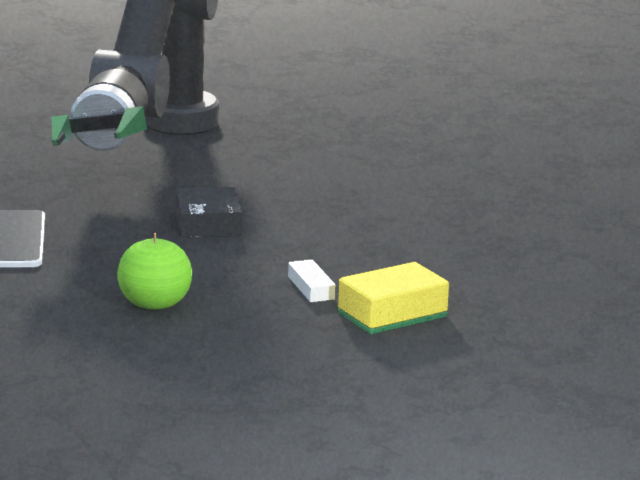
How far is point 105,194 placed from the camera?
243.5 centimetres

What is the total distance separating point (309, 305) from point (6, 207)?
439mm

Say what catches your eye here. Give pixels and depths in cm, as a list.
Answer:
- block (311, 280): 217.0 cm

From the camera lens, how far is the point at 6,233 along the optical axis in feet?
7.503

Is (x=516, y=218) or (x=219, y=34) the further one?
(x=219, y=34)

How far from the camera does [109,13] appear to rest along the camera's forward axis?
317.2cm

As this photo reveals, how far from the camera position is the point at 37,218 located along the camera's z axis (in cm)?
233.3

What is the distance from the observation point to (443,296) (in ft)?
6.957

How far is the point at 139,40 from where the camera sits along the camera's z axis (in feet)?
8.013

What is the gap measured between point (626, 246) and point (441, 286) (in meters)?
0.319

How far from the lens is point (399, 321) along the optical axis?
2.099 meters

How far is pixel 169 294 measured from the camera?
2.096 metres

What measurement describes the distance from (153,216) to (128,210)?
35 millimetres

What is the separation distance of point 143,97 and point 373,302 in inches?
17.65

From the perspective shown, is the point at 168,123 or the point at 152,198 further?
the point at 168,123

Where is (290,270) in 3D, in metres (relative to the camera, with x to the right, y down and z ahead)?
(-0.032, 0.033, 2.211)

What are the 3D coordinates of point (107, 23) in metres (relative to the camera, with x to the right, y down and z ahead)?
(-0.325, -0.331, 3.120)

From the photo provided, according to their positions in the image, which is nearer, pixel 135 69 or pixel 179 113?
pixel 135 69
